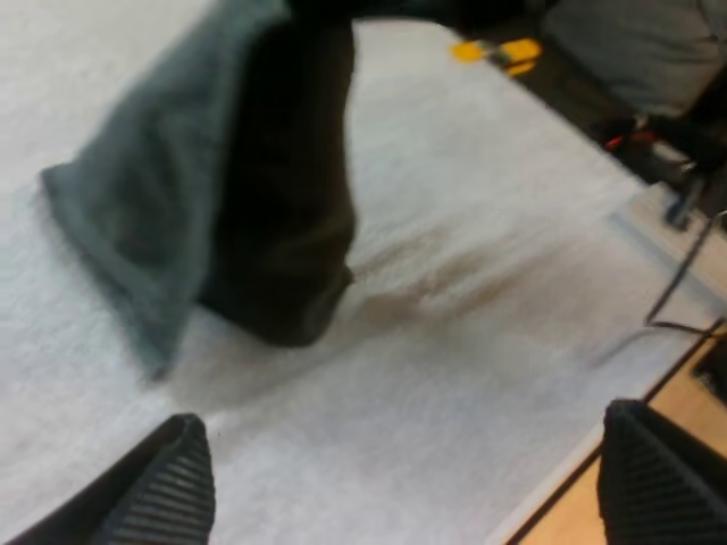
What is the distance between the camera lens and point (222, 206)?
0.354m

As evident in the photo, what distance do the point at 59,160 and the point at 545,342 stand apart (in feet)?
1.249

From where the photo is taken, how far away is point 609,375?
1.699 ft

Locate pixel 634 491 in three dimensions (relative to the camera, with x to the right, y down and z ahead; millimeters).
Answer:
(33, 27, 90)

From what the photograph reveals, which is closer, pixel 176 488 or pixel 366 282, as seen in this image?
pixel 176 488

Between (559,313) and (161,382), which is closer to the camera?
(161,382)

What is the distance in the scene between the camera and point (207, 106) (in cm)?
30.0

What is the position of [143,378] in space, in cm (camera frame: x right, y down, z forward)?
(-14.0, 5.6, 41.4)

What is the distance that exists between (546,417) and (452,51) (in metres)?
0.450

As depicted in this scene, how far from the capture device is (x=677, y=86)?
124.6 centimetres

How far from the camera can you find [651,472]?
8.6cm

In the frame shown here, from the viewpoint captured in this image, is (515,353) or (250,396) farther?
(515,353)

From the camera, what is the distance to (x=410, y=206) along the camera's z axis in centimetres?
57.9

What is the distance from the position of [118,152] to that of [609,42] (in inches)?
43.95

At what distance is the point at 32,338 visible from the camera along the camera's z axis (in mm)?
411

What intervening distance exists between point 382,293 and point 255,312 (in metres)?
0.114

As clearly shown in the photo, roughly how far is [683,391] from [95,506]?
530mm

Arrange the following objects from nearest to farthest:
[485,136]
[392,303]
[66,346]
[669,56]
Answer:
[66,346] → [392,303] → [485,136] → [669,56]

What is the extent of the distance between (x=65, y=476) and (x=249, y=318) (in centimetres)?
13.3

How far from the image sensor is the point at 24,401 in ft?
1.269

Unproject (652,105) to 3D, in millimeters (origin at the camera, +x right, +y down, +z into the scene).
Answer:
(504, -331, 1282)

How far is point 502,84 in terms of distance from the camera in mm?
747

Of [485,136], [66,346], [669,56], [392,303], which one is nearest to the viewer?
[66,346]
